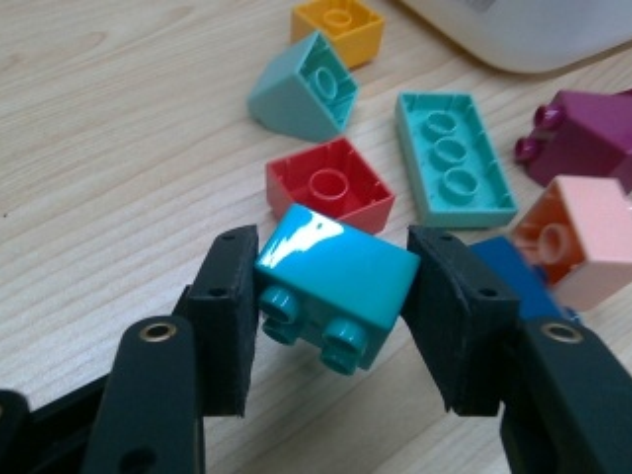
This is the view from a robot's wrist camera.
### Of the red brick seen at (326,184) and the spot at (324,125), which has the smaller depth? Reply in plain English.
The red brick seen at (326,184).

### Which one is more in the foreground, the spot at (473,230) or the spot at (295,237)? Reply in plain English.
Going with the spot at (295,237).

### How far away does the spot at (510,44) sit from the point where this was shot? Reply in plain English.
Approximately 199mm.

### Which is closer to where the photo was taken from, the turquoise brick seen at (336,283) or the spot at (253,394)? Reply in plain English.
The turquoise brick seen at (336,283) is closer.

### If you stretched a string from the red brick seen at (326,184) straight to the spot at (488,445), how long would it be? Reply in plain English.
Looks like 92mm.

